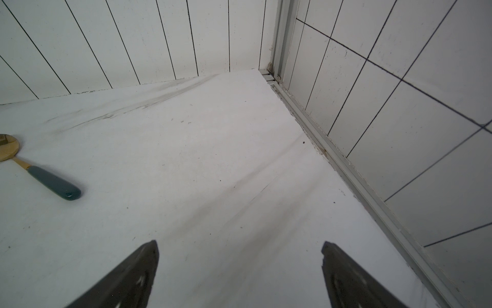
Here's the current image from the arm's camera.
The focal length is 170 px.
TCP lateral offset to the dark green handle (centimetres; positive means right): -20
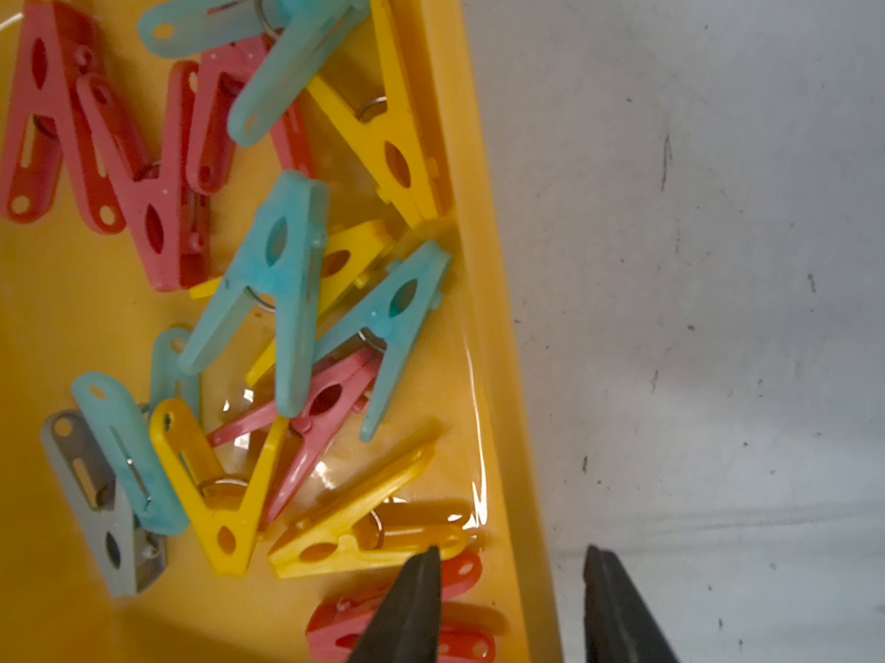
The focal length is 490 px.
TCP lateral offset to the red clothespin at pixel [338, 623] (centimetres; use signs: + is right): -5
